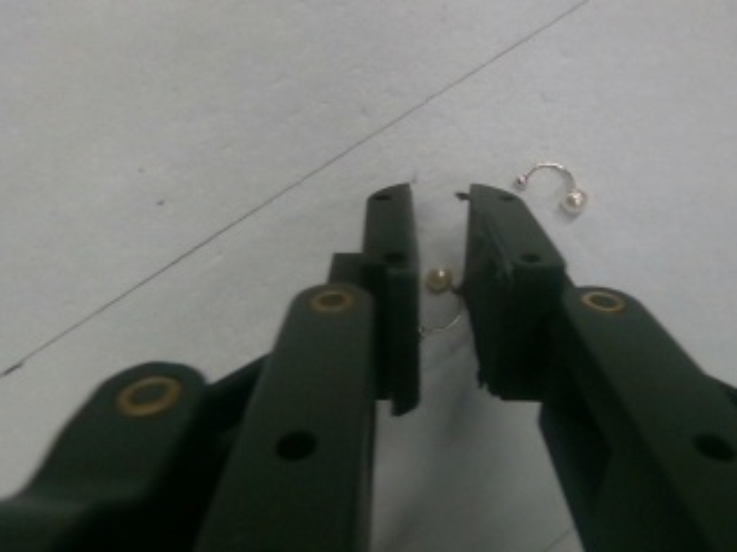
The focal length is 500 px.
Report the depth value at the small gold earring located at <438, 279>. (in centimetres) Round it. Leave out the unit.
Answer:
11
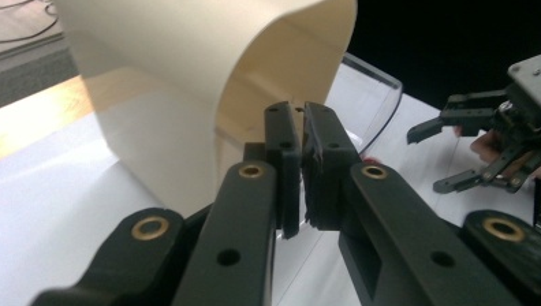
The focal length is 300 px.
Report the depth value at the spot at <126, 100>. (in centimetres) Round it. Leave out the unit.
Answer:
20
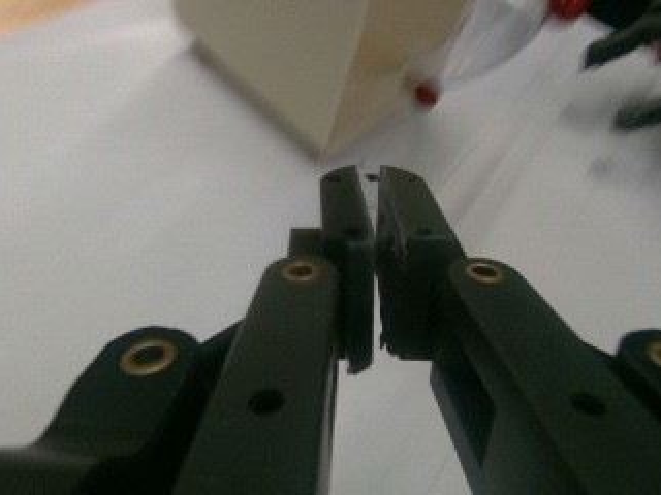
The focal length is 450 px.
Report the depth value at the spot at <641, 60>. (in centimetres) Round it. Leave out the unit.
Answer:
48
